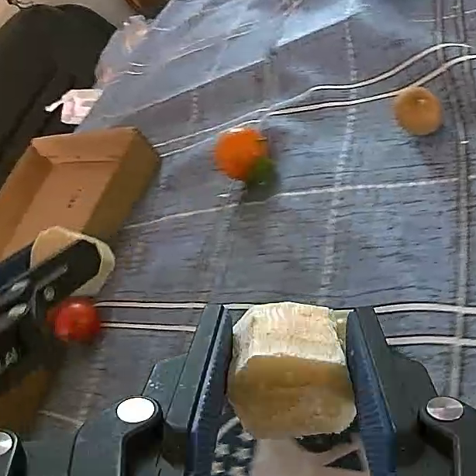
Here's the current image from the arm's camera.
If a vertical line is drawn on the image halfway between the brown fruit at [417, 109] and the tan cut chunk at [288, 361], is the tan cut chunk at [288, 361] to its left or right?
left
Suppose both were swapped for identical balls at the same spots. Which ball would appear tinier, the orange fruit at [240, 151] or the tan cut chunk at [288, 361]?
the orange fruit
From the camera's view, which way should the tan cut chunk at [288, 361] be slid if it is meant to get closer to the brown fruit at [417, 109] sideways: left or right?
right
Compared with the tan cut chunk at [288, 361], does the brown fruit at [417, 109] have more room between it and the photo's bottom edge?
yes
